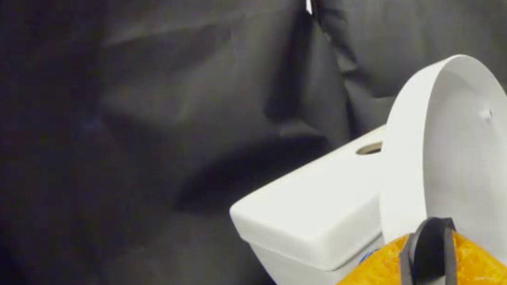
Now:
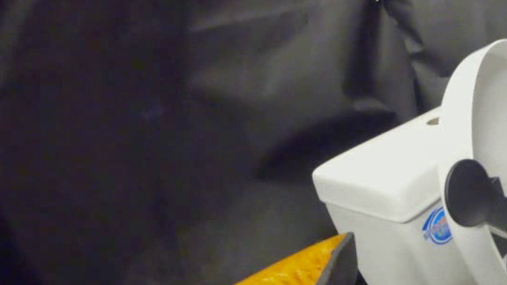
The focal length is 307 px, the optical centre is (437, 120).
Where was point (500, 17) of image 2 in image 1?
[439, 33]
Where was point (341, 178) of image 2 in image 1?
[259, 219]
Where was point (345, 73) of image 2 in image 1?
[269, 94]
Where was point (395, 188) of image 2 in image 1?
[320, 233]
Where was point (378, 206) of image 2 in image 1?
[301, 252]
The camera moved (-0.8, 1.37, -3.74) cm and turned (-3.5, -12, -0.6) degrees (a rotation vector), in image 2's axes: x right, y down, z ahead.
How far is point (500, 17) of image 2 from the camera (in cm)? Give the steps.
In image 1: (439, 33)
Lens distortion: too large to triangulate
Depth ≈ 65.0 cm
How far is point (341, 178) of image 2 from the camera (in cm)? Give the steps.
In image 1: (259, 219)
Lens distortion: too large to triangulate
Depth ≈ 24.4 cm
